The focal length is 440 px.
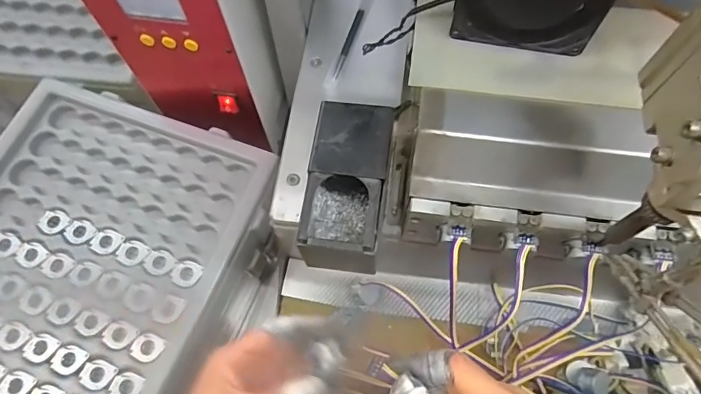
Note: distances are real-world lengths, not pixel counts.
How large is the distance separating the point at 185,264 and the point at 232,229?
55mm

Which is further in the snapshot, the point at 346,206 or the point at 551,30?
the point at 346,206

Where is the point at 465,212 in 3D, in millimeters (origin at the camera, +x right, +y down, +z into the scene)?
(77, 11, 300)

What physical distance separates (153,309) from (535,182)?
0.367 meters

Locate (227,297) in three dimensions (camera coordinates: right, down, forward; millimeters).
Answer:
(-121, 99, 433)

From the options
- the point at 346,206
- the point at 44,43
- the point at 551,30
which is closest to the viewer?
the point at 551,30

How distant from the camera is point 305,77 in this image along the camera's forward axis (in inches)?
16.54

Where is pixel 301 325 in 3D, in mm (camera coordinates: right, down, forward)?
(-30, 78, 267)

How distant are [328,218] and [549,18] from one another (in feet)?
0.664

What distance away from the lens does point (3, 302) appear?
1.346 ft

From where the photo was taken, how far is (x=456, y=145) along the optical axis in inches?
16.59

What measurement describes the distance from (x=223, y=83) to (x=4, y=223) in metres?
0.263

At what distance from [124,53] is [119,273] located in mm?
206

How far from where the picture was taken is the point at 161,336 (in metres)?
0.395

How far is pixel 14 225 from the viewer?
0.445 metres

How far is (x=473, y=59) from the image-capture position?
0.320 m

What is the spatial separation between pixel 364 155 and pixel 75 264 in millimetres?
315

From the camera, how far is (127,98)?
0.532m

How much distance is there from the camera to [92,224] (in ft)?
1.446

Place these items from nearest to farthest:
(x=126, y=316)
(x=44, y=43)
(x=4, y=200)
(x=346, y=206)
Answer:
(x=346, y=206) → (x=126, y=316) → (x=4, y=200) → (x=44, y=43)

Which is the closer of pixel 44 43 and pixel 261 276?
pixel 261 276

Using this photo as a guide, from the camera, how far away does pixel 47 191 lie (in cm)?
45.8

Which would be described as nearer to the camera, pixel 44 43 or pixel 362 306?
pixel 362 306
